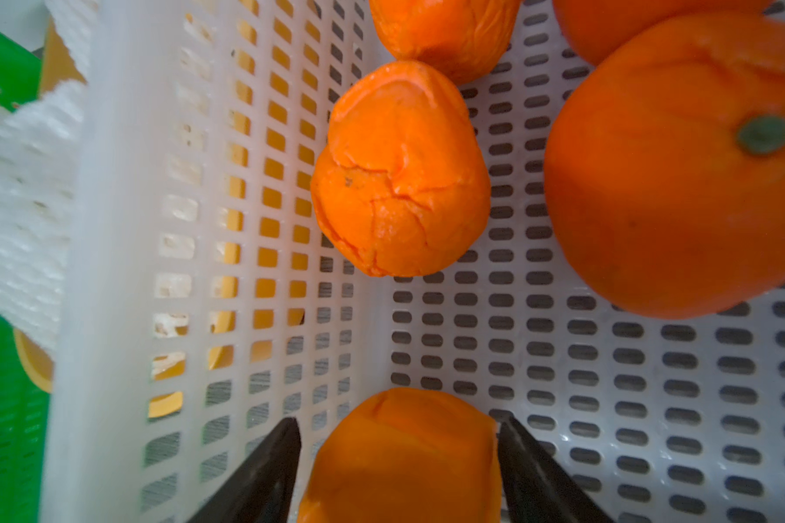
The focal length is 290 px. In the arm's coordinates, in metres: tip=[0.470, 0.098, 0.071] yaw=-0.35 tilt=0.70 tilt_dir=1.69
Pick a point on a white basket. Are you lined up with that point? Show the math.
White basket: pixel (684, 416)
Spot straight below the gripper: (405, 431)
Gap right in the picture ≈ 0.094 m
Gap up in the picture ≈ -0.001 m
Picture right, in the arm's axes = (cos(yaw), sin(yaw)) = (cos(-0.35), sin(-0.35)) = (0.939, -0.343)
Picture up, in the arm's axes = (-sin(yaw), cos(yaw)) = (0.343, 0.939)
Move = gap right × picture right + gap up × picture up = 0.094 × (0.939, -0.343) + (-0.001) × (0.343, 0.939) = (0.088, -0.033) m
Target = tip + move = (0.470, 0.098) + (0.088, -0.033) = (0.558, 0.065) m
Length of the move = √(0.088² + (-0.033)²) = 0.094 m
Lined up (within 0.02 m)? 0.094 ≥ 0.02, so no
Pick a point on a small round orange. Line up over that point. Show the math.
Small round orange: pixel (455, 35)
Spot straight below the gripper: (405, 431)
Gap right in the picture ≈ 0.019 m
Gap up in the picture ≈ 0.131 m
Picture right, in the arm's axes = (cos(yaw), sin(yaw)) = (cos(-0.35), sin(-0.35)) = (0.939, -0.343)
Picture up, in the arm's axes = (-sin(yaw), cos(yaw)) = (0.343, 0.939)
Move = gap right × picture right + gap up × picture up = 0.019 × (0.939, -0.343) + 0.131 × (0.343, 0.939) = (0.063, 0.116) m
Target = tip + move = (0.470, 0.098) + (0.063, 0.116) = (0.533, 0.214) m
Length of the move = √(0.063² + 0.116²) = 0.132 m
Lined up before the move (within 0.02 m)? 0.132 ≥ 0.02, so no
